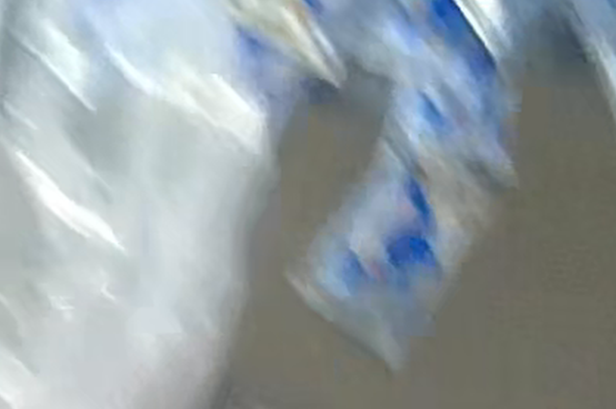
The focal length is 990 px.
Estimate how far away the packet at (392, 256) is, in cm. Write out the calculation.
Endpoints: (466, 169), (353, 338)
Physical size ≈ 14.1 cm
Size in the image = √((466 − 353)² + (338 − 169)²) = 203 px
Depth = focal length × physical size / size in the image = 990 × 14.1 / 203 = 68.8 cm
